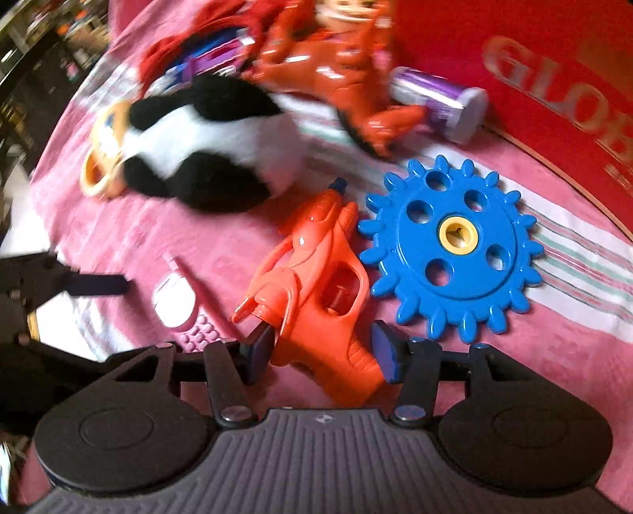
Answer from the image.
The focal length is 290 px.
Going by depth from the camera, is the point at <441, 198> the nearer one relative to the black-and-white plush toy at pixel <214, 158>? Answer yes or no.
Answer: no
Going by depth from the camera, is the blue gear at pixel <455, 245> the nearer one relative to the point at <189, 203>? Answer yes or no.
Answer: no
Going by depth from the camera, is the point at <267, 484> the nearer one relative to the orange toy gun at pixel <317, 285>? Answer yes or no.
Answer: yes
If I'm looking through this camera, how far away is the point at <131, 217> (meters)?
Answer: 0.235 m
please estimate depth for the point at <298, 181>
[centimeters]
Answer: 21.1 cm
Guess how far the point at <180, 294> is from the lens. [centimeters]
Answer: 17.9 cm
